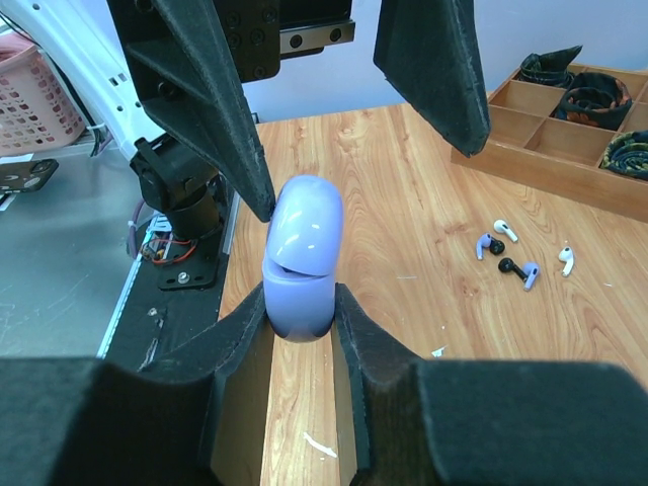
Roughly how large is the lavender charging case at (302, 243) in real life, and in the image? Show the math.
True size ~ 4.8 cm
Endpoints: (293, 341), (309, 175)
Size in pixels = sqrt((309 - 293)**2 + (341 - 175)**2) = 167 px
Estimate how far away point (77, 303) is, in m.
0.475
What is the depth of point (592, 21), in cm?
63.5
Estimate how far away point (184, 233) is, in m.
0.494
